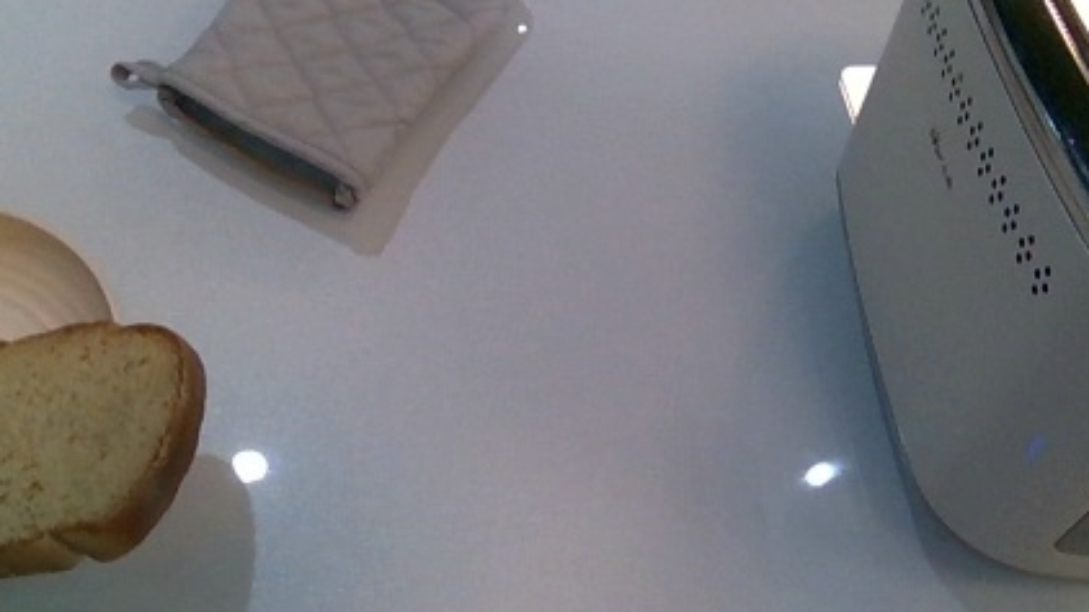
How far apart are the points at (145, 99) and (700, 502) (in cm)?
39.7
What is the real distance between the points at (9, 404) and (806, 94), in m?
0.471
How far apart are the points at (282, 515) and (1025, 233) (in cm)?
30.6
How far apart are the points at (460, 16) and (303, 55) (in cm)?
10.2
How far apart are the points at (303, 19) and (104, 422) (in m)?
0.307
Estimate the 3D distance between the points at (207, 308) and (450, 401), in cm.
13.9
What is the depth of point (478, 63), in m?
0.609
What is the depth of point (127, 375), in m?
0.408
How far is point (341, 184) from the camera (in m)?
0.528
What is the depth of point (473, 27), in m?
0.613
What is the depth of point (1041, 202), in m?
0.324
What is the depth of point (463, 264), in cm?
52.8
